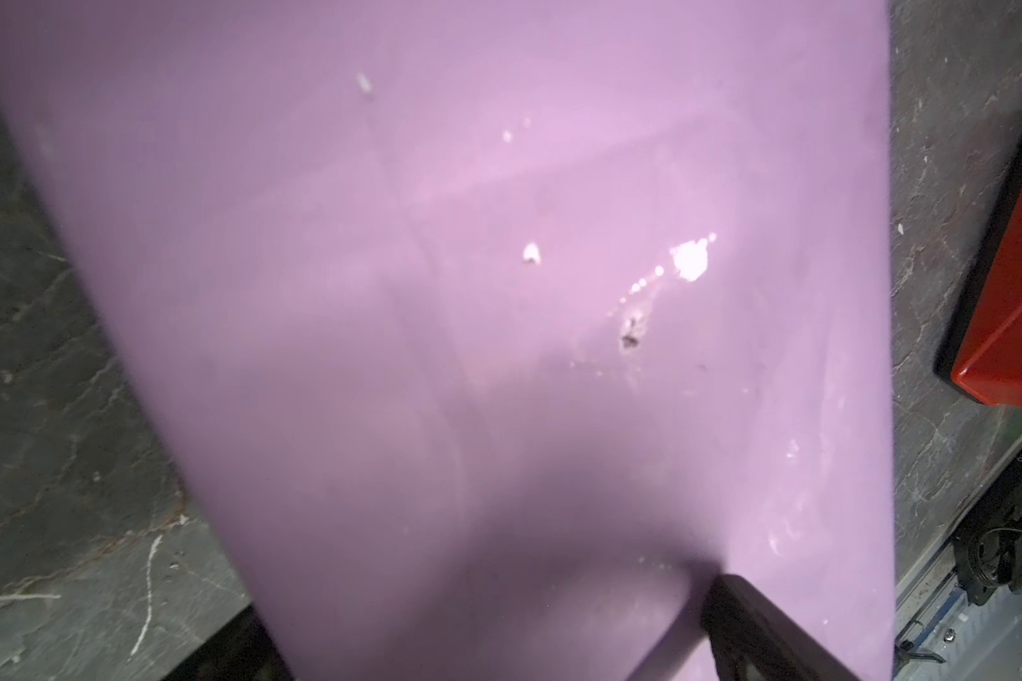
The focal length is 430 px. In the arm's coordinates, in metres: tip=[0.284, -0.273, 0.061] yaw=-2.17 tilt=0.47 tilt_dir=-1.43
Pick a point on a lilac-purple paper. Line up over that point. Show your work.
Lilac-purple paper: pixel (389, 210)
Going straight down, the gripper lands at: (444, 502)
Error right in the picture ≈ -0.024 m
Error up in the picture ≈ 0.073 m
Picture right, in the arm's axes = (cos(yaw), sin(yaw)) = (cos(-2.17), sin(-2.17)) = (-0.564, -0.826)
Picture up, in the arm's axes = (-sin(yaw), cos(yaw)) = (0.826, -0.564)
Move = error right × picture right + error up × picture up = -0.024 × (-0.564, -0.826) + 0.073 × (0.826, -0.564) = (0.074, -0.021) m
New position = tip + move = (0.284, -0.273) + (0.074, -0.021) = (0.358, -0.294) m
Length of the move = √(0.074² + (-0.021)²) = 0.077 m
Lined up before moving (within 0.02 m)? 0.077 ≥ 0.02, so no
